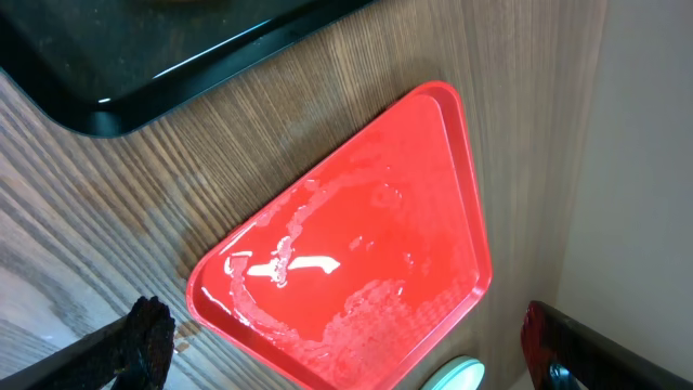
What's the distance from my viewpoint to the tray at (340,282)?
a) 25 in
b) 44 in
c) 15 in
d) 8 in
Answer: c)
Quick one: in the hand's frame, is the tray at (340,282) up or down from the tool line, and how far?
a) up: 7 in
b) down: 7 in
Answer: b)
